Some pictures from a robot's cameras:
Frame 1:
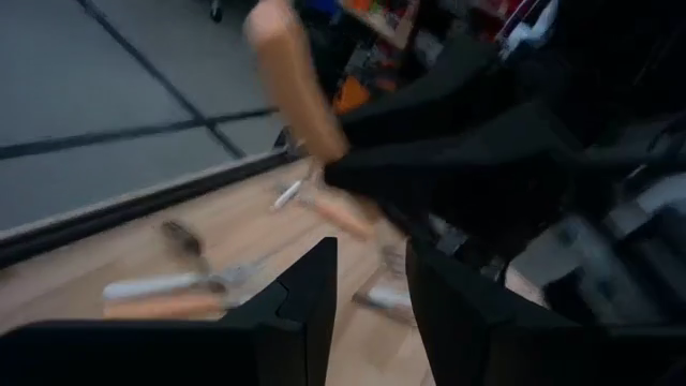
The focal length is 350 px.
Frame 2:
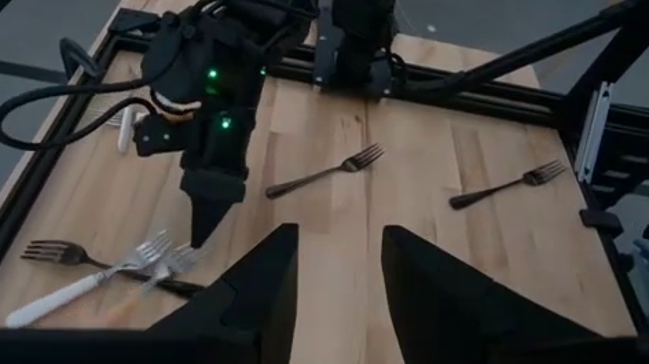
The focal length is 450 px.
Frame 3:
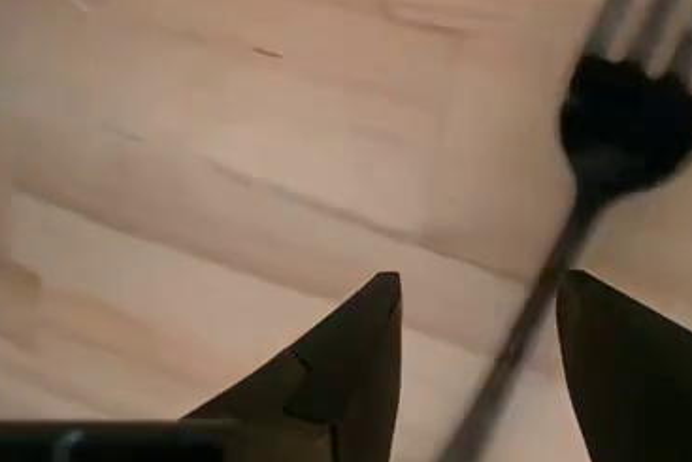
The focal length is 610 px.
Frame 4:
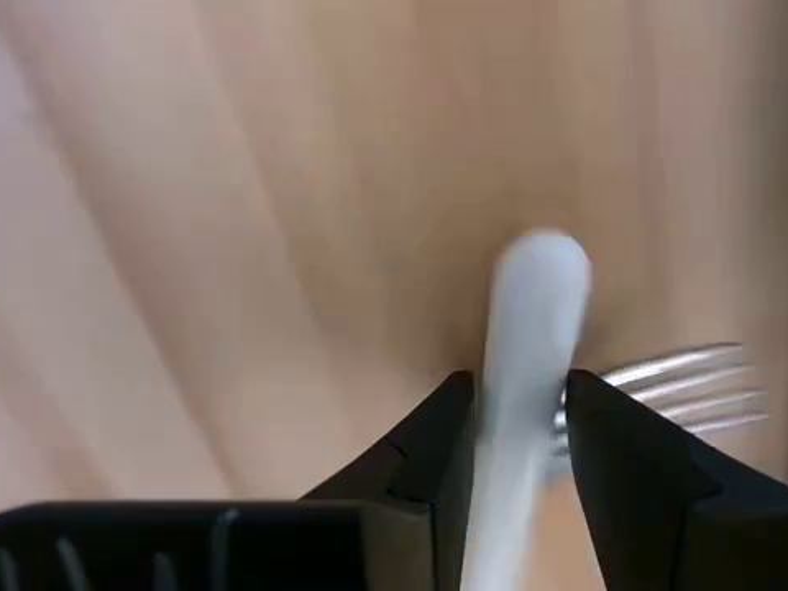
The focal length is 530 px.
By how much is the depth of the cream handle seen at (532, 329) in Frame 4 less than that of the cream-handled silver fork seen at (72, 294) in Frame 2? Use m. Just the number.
0.336

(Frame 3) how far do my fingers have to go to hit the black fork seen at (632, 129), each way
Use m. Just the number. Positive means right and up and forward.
(0.030, 0.024, 0.021)

